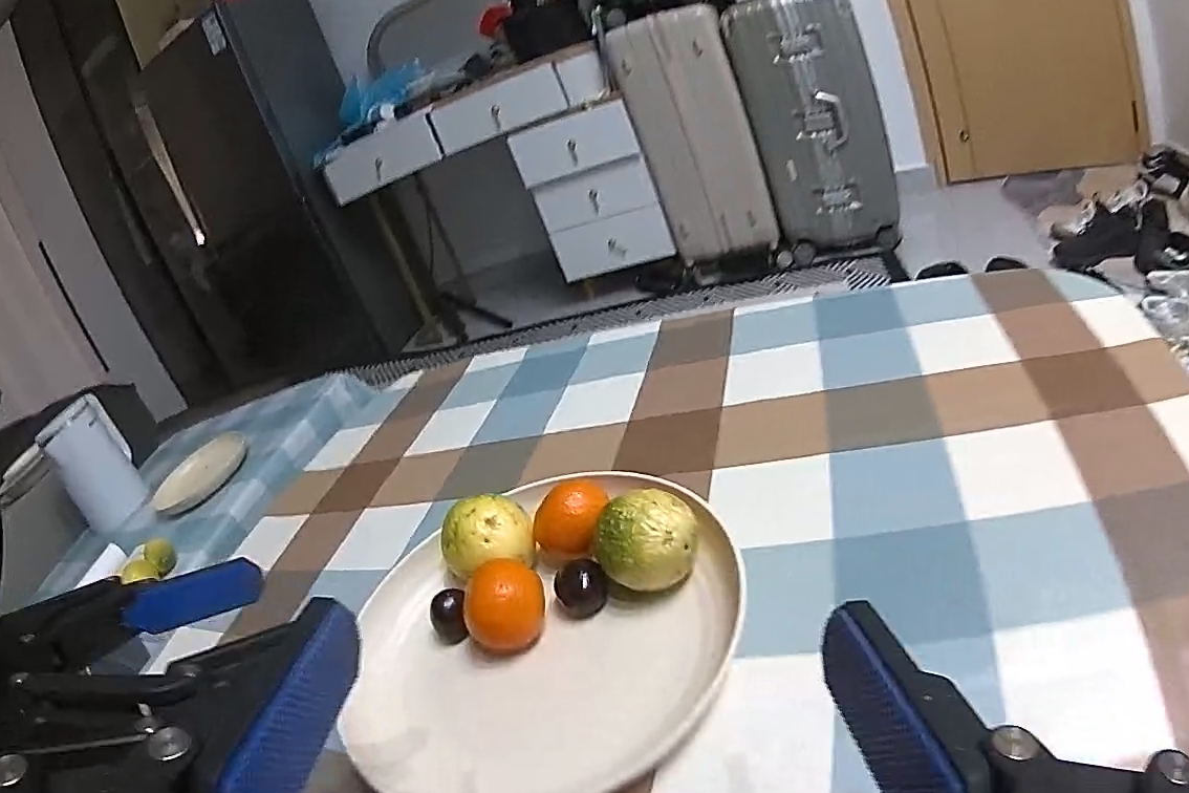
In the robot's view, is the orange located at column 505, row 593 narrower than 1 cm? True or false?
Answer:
False
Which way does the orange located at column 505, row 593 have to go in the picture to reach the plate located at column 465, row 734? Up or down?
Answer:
down
